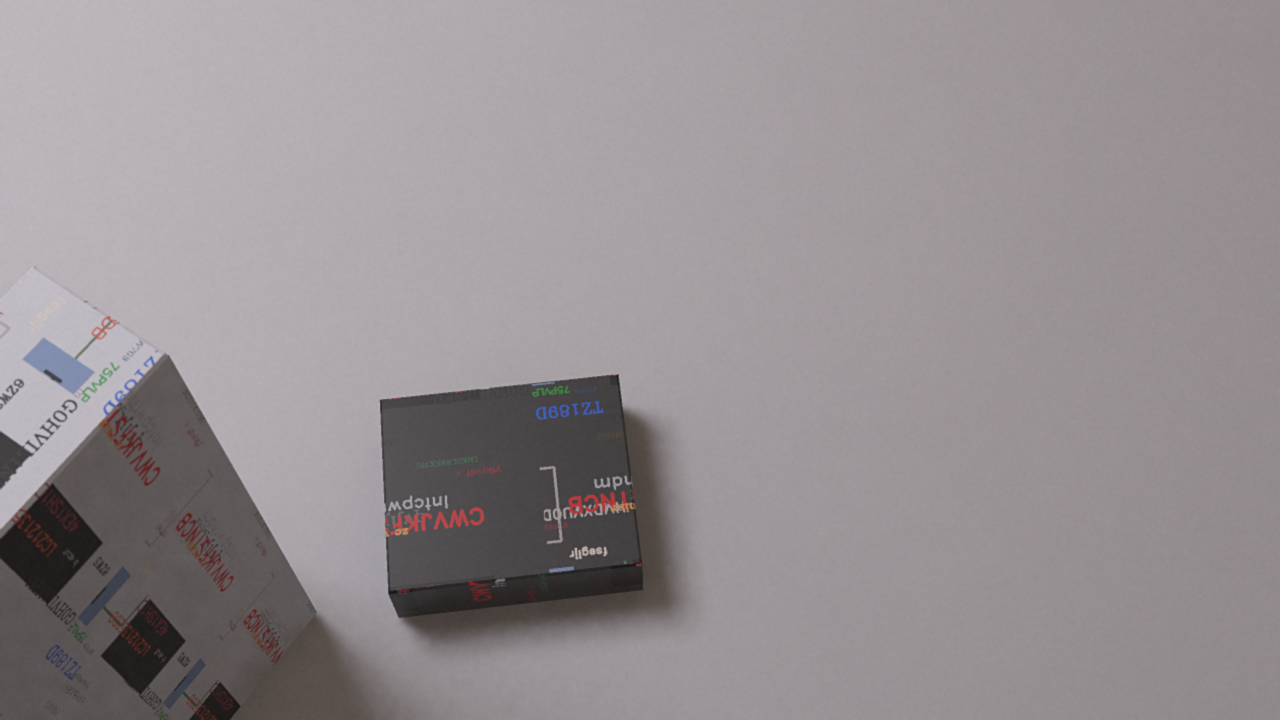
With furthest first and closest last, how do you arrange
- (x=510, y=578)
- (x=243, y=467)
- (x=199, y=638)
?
(x=243, y=467) → (x=510, y=578) → (x=199, y=638)

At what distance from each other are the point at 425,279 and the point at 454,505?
10.0cm

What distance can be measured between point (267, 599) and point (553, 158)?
0.20 meters

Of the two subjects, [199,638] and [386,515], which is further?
[386,515]

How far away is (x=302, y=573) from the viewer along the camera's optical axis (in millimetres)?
498

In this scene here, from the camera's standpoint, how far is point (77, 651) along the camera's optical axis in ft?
1.22

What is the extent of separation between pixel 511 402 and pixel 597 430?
0.03 metres

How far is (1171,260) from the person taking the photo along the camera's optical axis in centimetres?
55.0

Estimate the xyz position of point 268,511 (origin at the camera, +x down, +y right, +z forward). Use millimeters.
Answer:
(49, -120, 508)

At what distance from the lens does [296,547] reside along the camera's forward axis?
1.646 ft

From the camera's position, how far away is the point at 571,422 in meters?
0.50

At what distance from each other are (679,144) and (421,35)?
11.1 cm

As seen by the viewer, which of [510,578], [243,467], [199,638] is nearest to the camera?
[199,638]

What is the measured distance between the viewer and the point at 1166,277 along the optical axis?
0.55 m

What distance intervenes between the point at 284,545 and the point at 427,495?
5.4 cm

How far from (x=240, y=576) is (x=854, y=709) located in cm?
18.6

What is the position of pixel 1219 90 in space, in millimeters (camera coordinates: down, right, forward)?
(-100, 216, 584)

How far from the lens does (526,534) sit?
478mm

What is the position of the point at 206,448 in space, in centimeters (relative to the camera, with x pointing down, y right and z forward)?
(2.1, -10.4, 37.6)

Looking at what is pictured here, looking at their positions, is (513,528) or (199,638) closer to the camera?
(199,638)

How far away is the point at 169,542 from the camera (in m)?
0.38

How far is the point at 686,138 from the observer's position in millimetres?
576

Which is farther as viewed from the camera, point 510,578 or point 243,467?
point 243,467
